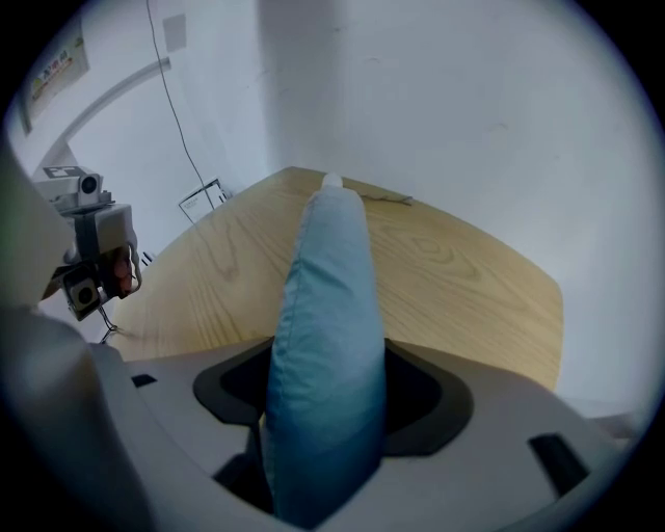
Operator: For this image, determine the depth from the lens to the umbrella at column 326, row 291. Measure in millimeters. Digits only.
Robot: 85
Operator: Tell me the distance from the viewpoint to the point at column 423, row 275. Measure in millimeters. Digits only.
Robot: 150
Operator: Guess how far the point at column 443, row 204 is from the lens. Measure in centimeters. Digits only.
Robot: 19.9
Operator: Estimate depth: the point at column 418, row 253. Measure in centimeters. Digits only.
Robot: 16.8
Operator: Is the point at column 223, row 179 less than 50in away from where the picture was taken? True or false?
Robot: True
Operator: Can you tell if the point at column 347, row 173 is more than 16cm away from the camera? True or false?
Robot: True
